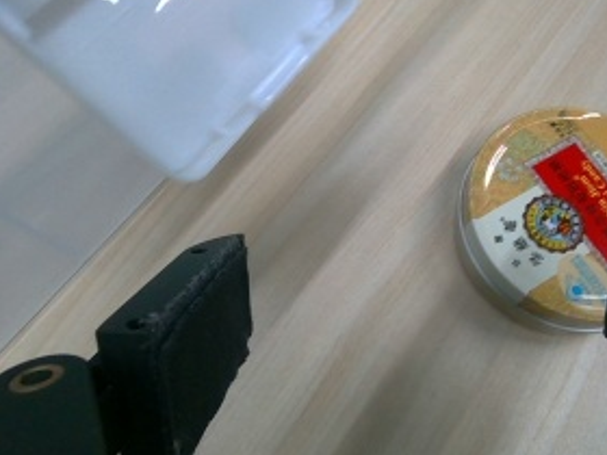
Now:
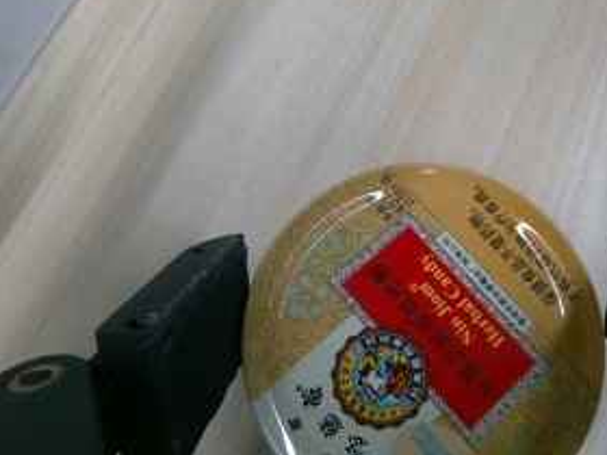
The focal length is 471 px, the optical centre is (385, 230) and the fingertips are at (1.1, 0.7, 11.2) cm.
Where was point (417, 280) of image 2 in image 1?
[579, 173]
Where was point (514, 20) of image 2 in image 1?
out of view
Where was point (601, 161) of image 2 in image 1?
out of view
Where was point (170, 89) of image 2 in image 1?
[399, 56]
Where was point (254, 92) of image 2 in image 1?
[456, 65]
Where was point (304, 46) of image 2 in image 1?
[490, 44]
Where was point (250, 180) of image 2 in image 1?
[449, 118]
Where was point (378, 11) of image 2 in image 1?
[541, 31]
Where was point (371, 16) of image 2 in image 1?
[537, 33]
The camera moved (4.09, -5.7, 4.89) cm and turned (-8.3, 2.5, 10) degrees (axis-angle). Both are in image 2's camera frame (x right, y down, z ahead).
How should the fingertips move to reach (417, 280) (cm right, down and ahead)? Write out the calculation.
Same point in image 1: (579, 173)
Lens distortion: small
Without the rotation = (579, 173) rotated by (8.3, -2.5, -10) degrees = (543, 72)
Parallax in y = 72 - 280 = -208 px
Pixels from centre = 72 - 230 = -158 px
Depth = (focal length * move down - pixels from centre * move ahead) / parallax = (471 * (-5.7) - (-158) * 4.89) / (-208) = (-2684.7 - (-772.62)) / (-208) = -1912.08 / (-208) = 9.2 cm
Right of the camera = (x - centre x) * depth / focal length = (417 - 385) * 9.2 / 471 = 0.6 cm
Down from the camera = (y - centre y) * depth / focal length = (280 - 230) * 9.2 / 471 = 1.0 cm
Offset = (right, down, depth) - fingertips = (0.6, 1.0, 9.2) - (1.1, 0.7, 11.2) = (-0.5, 0.3, -2.0) cm
Between the fingers? yes
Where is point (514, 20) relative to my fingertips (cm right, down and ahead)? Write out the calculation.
Same point in image 1: out of view, so can't triangulate
Depth by eye ≈ 13.5 cm
Right of the camera = (x - centre x) * depth / focal length = (514 - 385) * 13.5 / 471 = 3.7 cm
Down from the camera = (y - centre y) * depth / focal length = (20 - 230) * 13.5 / 471 = -6.0 cm
Offset = (right, down, depth) - fingertips = (3.7, -6.0, 13.5) - (1.1, 0.7, 11.2) = (2.6, -6.7, 2.3) cm
Between the fingers? no
